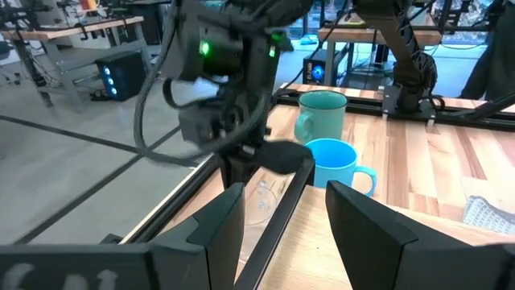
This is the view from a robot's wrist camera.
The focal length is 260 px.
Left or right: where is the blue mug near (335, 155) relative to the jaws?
right
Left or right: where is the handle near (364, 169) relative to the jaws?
right
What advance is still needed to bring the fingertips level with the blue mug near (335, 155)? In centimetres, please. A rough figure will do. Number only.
32
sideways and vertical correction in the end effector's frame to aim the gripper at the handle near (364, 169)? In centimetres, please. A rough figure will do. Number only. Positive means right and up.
15, -11
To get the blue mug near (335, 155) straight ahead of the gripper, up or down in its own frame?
down
